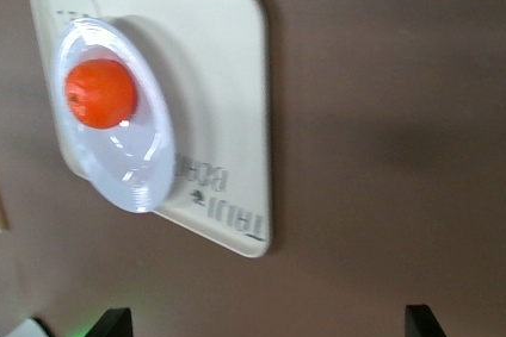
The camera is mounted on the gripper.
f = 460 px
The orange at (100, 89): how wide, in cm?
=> Something like 7.2 centimetres.
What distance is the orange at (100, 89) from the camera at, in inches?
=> That's 18.7 inches.
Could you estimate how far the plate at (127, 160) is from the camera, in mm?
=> Somewhere near 575 millimetres.
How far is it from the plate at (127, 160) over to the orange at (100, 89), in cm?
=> Best guess: 12.6 centimetres.
